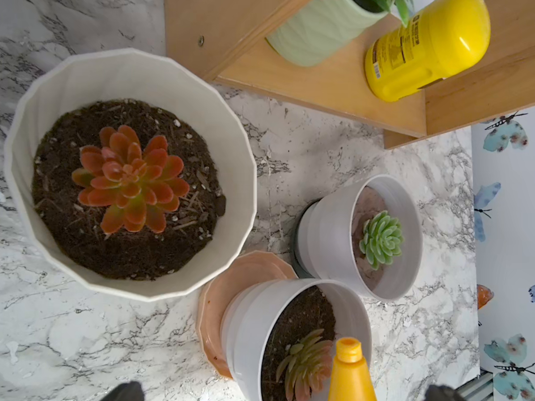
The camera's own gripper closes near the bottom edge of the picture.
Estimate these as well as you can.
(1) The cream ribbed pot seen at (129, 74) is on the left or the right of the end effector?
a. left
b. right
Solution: a. left
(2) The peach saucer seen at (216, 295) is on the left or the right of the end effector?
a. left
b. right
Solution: a. left
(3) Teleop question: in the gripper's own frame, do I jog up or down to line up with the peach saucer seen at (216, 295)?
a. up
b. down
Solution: b. down
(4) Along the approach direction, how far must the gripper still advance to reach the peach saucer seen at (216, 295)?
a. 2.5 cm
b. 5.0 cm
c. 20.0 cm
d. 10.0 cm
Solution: c. 20.0 cm
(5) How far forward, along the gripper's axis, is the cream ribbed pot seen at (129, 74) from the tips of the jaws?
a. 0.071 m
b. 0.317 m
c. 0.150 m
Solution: c. 0.150 m
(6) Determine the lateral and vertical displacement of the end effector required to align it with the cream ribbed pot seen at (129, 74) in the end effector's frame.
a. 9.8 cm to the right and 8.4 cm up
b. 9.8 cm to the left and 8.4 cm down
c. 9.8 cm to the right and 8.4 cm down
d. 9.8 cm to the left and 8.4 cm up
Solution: d. 9.8 cm to the left and 8.4 cm up
